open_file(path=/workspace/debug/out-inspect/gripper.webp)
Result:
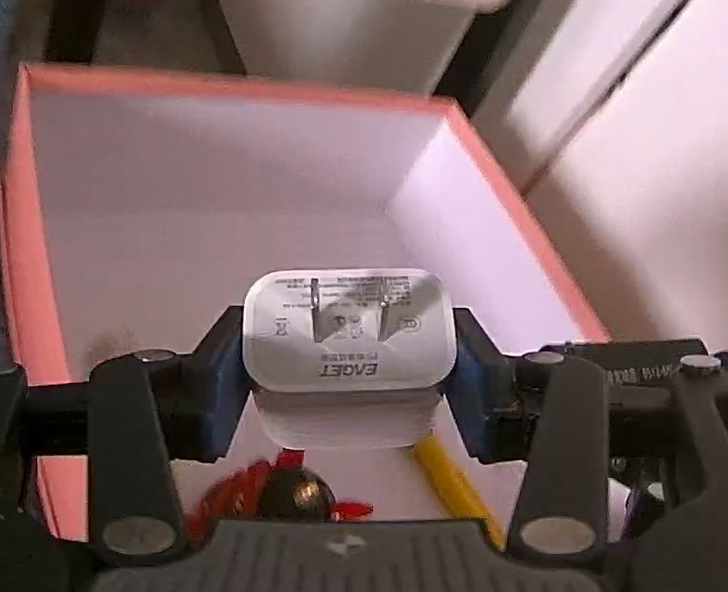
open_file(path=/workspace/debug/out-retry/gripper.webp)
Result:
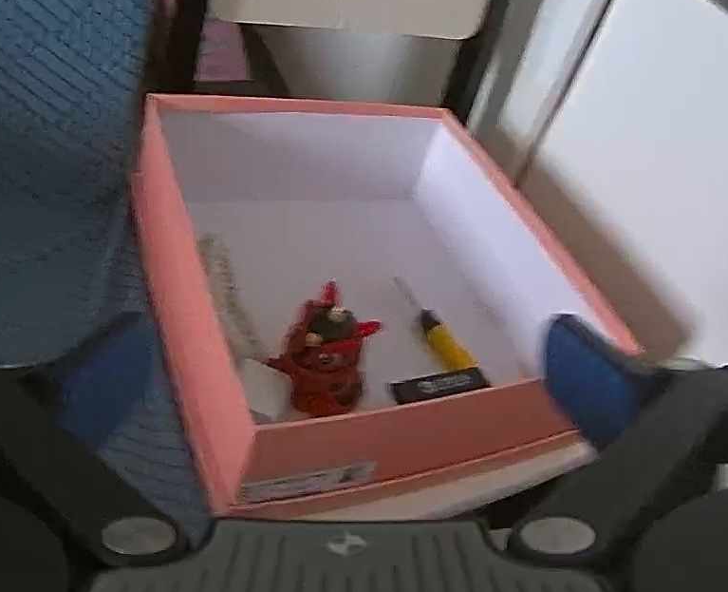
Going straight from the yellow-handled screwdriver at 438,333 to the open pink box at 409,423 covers 0.204 m.
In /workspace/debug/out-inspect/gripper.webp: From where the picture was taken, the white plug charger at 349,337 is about 0.123 m away.
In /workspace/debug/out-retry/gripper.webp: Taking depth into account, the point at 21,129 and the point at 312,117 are 0.269 m apart.
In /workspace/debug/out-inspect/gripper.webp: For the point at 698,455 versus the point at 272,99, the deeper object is the point at 272,99.
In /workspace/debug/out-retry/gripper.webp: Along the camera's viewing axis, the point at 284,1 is 0.583 m out.
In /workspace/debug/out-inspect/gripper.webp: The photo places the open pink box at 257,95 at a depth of 0.415 m.
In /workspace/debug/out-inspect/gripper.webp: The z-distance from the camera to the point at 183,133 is 0.408 m.
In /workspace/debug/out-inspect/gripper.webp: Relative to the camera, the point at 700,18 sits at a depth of 0.452 m.
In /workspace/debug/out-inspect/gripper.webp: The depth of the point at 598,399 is 0.092 m.
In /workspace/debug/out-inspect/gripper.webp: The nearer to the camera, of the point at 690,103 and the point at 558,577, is the point at 558,577.
